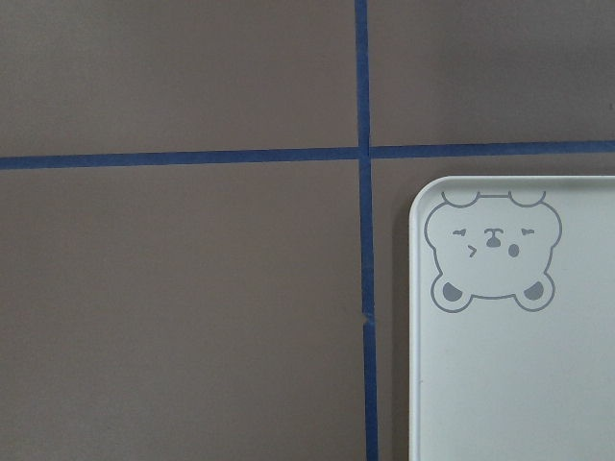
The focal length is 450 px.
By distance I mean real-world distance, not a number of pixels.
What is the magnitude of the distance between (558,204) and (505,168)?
0.170 ft

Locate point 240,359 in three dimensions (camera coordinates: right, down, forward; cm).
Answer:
(-5.5, 10.3, 36.5)

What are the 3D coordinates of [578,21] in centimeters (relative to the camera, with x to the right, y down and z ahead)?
(22.2, -17.4, 36.4)

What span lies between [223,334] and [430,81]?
267 millimetres

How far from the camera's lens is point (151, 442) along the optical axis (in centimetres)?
36.4

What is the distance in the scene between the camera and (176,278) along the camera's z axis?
1.191ft

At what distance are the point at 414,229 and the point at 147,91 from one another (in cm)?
24.2

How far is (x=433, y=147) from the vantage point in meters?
0.36

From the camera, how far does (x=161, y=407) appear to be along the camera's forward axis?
0.36m

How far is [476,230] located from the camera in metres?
0.36

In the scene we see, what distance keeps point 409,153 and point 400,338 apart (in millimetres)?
152

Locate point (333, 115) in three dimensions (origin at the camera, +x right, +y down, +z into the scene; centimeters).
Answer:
(2.1, -9.5, 36.3)

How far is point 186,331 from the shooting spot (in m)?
0.36

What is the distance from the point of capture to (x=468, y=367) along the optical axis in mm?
364

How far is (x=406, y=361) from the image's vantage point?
1.200 ft

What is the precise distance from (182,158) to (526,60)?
0.29 m

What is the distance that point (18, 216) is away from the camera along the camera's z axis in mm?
361

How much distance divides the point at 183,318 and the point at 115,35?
236 mm
